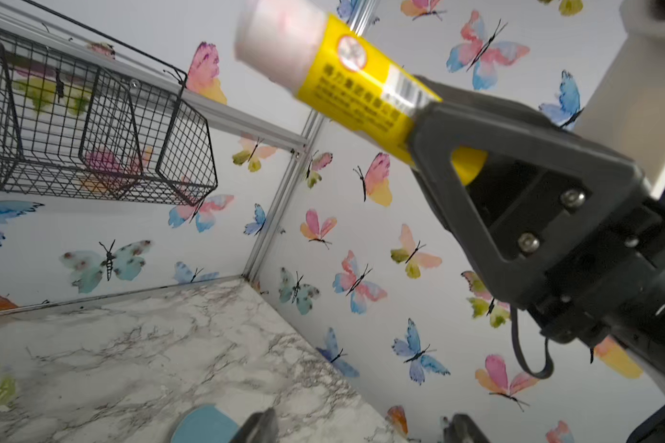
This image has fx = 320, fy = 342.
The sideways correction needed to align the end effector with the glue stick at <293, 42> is 0.015 meters left.
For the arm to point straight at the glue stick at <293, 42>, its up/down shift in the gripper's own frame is 0.093 meters up.
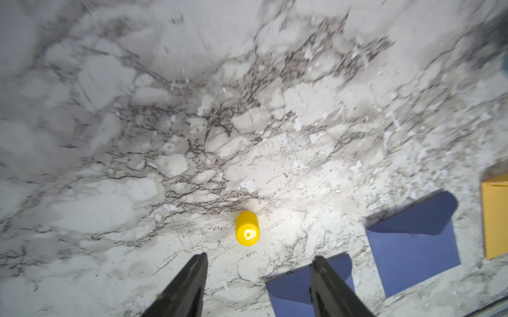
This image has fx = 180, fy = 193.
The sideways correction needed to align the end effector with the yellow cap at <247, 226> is 0.009 meters left.
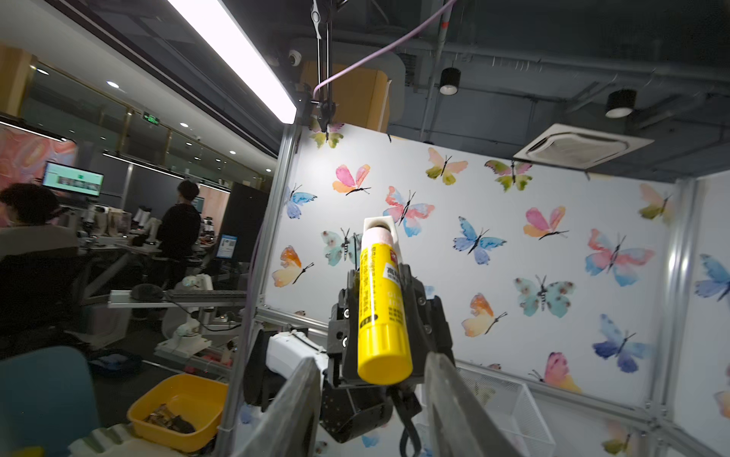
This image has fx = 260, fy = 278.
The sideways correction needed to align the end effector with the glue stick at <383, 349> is 0.007 meters right.
